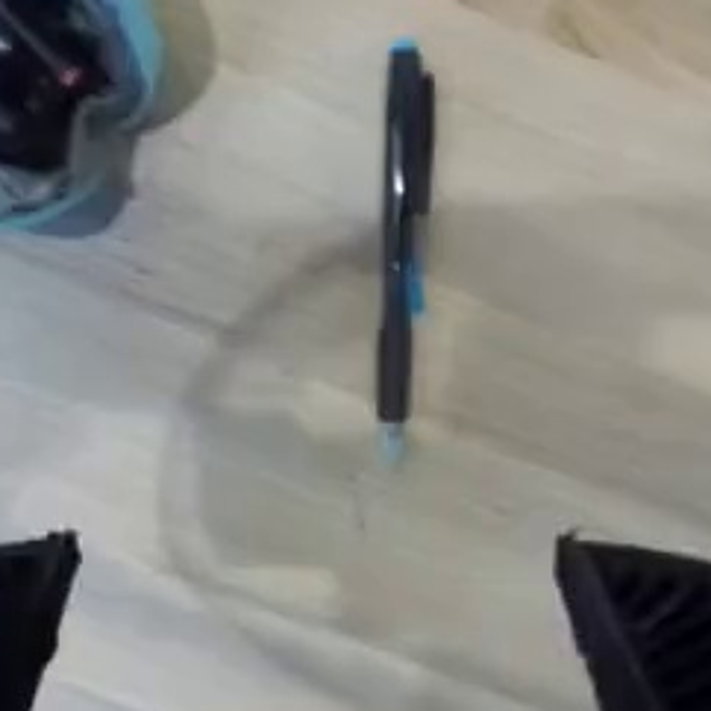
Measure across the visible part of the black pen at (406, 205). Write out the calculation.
Physical span: about 13.9 cm
Opposite edges: (398, 448), (412, 46)
Apparent span = sqrt((412 - 398)^2 + (448 - 46)^2) = 402 px
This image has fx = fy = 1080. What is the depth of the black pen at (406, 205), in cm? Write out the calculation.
Distance from the camera = focal length * physical span / apparent span = 1080 * 13.9 / 402 = 37.3 cm
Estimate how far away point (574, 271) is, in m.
0.382
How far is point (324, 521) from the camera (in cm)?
40.1
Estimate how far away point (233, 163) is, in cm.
37.8
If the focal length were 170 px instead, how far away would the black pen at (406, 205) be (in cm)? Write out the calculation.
Distance from the camera = focal length * physical span / apparent span = 170 * 13.9 / 402 = 5.9 cm
